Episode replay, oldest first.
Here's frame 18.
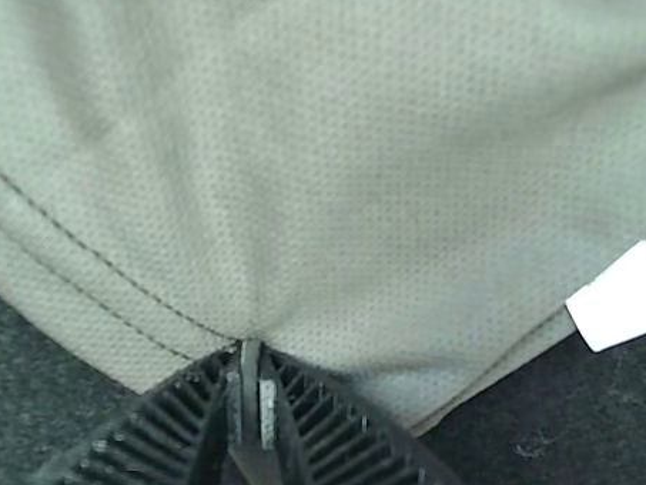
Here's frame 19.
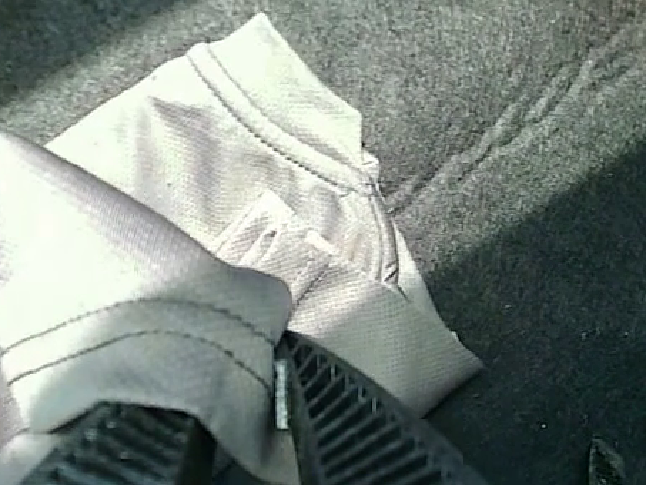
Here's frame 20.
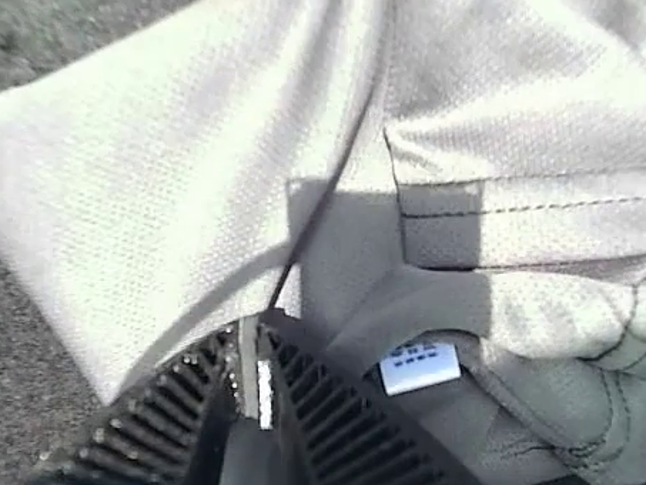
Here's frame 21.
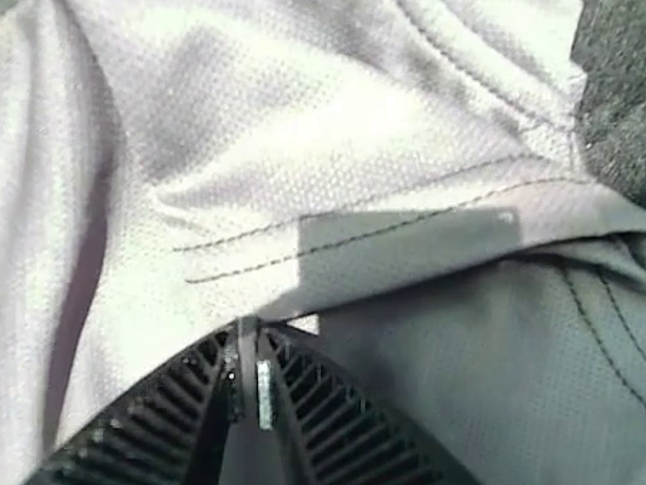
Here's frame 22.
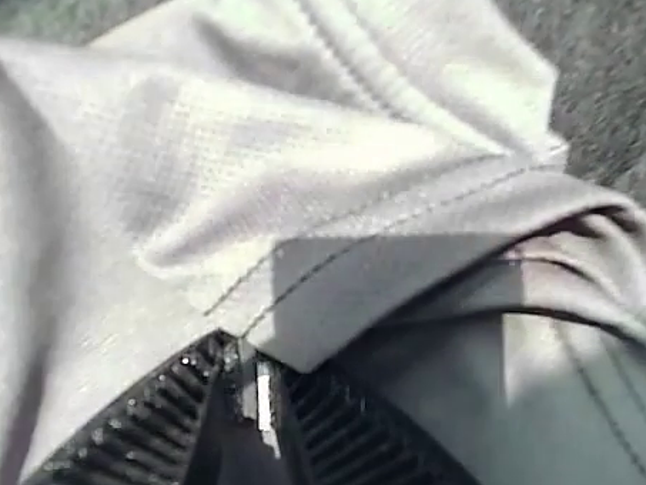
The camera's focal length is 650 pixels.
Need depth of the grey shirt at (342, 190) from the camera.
12.5cm
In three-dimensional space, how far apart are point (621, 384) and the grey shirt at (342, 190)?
7.4cm
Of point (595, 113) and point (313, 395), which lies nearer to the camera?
point (313, 395)
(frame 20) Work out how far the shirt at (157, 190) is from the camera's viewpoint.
12.5cm
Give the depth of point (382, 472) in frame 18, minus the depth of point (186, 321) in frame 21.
-3.1cm
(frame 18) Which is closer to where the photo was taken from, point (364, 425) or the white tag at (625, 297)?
point (364, 425)
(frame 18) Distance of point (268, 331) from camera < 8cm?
no
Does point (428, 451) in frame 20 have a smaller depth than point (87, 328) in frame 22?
yes
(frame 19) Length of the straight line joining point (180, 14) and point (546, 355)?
17.1cm
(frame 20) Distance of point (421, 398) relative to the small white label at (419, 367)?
0.8cm
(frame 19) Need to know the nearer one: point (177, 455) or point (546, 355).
point (177, 455)
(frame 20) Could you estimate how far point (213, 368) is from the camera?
11.7cm
